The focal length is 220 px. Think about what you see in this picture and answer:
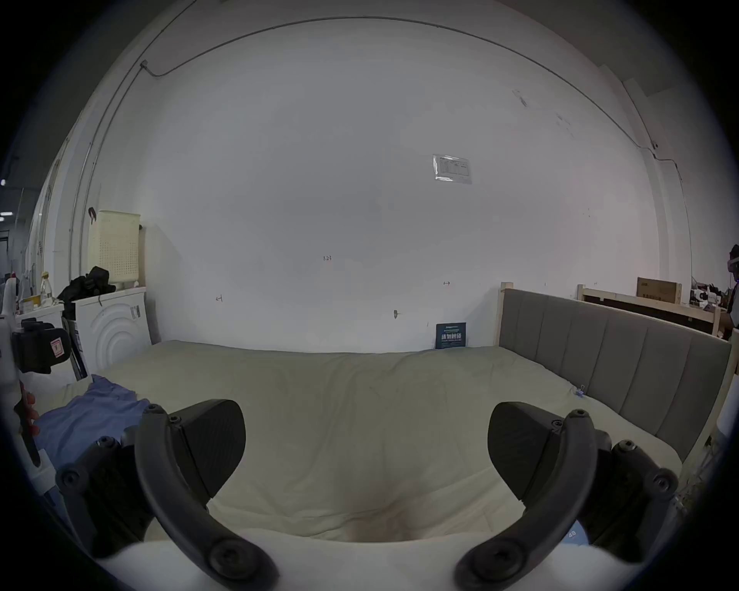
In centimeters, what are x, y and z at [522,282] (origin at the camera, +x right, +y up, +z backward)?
(92.2, 8.1, -110.9)

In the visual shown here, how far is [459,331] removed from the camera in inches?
43.85

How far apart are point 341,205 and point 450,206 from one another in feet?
1.853

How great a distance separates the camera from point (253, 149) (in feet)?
3.097

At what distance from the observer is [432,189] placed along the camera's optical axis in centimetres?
102.6

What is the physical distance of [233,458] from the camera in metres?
0.061

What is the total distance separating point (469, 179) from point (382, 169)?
48.7 centimetres

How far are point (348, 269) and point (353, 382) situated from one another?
21.31 inches

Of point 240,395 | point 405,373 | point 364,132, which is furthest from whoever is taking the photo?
point 364,132

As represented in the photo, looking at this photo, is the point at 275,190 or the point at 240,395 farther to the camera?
the point at 275,190

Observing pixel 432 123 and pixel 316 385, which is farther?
pixel 432 123

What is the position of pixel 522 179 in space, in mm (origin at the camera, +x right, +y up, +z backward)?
(962, 738, -1032)

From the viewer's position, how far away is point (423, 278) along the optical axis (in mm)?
1078

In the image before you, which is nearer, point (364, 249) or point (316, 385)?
point (316, 385)

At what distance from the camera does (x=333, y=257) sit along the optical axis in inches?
41.07

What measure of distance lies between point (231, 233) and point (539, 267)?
1825mm

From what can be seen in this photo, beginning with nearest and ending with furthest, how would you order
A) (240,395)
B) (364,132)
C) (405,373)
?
(240,395) → (405,373) → (364,132)

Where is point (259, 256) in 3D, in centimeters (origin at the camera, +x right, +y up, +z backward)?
(-56.7, 20.6, -102.2)

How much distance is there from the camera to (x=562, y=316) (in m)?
0.602

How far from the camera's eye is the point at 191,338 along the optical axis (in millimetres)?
1049

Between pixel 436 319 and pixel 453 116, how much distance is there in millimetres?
1230

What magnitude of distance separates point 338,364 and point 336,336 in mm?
216

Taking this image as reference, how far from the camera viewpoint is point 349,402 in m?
0.611
